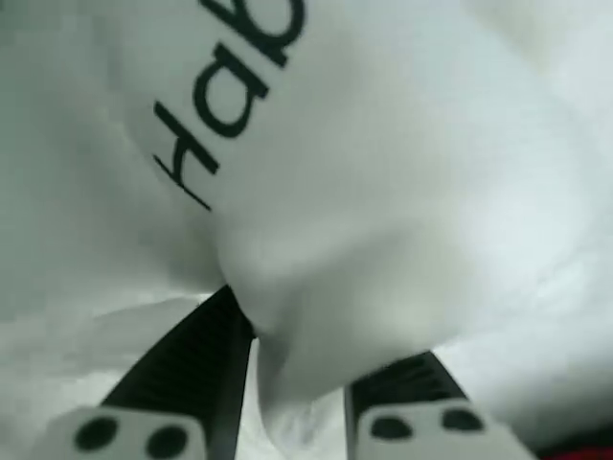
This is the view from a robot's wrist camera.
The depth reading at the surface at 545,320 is 5.5 in.
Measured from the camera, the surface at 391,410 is 3.7 in away.
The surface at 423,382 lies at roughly 4.3 in from the camera.
